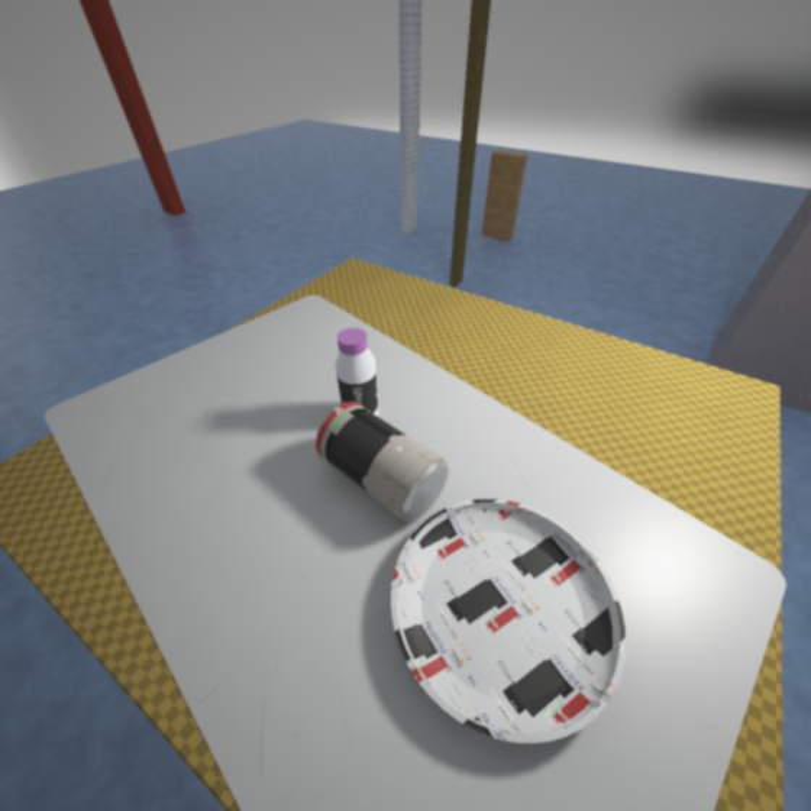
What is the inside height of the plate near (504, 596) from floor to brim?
17 mm

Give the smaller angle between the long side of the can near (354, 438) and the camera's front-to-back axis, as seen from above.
49°

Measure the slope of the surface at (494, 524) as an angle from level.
22°

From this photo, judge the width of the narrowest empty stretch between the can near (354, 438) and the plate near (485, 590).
10 mm

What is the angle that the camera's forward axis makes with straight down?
46°

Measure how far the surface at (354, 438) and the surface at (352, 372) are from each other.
75 mm

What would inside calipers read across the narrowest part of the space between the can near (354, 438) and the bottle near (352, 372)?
10 mm

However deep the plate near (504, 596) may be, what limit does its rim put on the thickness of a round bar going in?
167 mm

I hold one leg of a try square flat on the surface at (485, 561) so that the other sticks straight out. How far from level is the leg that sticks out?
90°

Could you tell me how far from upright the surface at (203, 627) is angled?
90°

